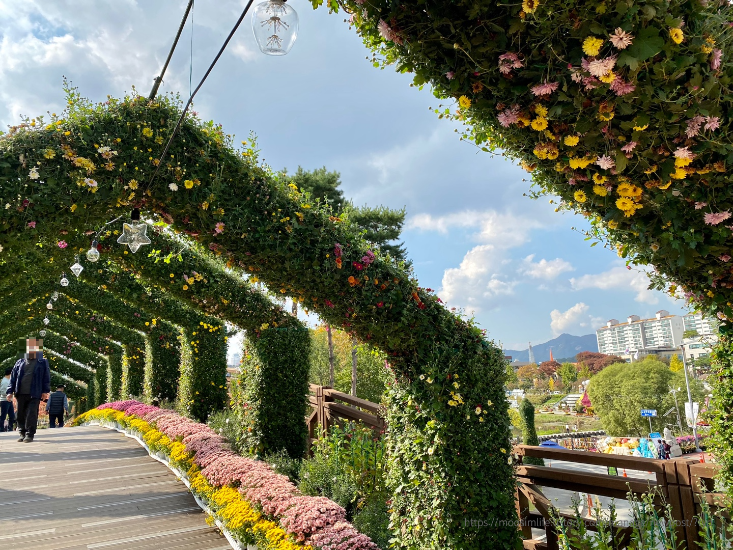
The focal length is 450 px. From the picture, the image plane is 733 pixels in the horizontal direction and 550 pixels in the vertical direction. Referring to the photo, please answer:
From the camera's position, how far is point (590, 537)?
244cm

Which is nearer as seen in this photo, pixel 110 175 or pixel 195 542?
pixel 110 175

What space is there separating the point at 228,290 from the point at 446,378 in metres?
4.77

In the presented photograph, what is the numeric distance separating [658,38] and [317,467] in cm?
503

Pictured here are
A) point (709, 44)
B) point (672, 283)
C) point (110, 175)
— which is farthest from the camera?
point (110, 175)

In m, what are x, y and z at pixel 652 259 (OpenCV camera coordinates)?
(1.66, -0.09, 2.59)

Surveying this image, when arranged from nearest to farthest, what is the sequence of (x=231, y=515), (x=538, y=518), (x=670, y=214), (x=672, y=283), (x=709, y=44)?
(x=709, y=44) → (x=670, y=214) → (x=672, y=283) → (x=231, y=515) → (x=538, y=518)

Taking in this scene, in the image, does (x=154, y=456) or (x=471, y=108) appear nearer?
(x=471, y=108)

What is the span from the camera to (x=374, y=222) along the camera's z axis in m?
20.3

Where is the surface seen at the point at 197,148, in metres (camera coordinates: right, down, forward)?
(-1.41, -1.05, 3.72)

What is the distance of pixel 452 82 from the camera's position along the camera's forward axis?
6.84 ft

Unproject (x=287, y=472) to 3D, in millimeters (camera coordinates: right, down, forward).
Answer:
(-1050, 2616, 5922)

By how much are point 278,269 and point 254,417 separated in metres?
3.86

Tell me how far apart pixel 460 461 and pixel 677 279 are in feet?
7.13

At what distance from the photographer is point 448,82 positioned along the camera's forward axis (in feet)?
6.94

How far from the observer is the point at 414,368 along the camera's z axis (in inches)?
160

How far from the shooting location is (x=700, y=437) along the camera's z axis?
3363 mm

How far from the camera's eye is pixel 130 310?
12.2m

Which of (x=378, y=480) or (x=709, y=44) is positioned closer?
(x=709, y=44)

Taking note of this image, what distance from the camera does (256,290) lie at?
770cm

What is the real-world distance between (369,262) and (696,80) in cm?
268

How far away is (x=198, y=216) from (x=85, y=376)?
86.1 feet

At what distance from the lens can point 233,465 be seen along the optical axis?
212 inches
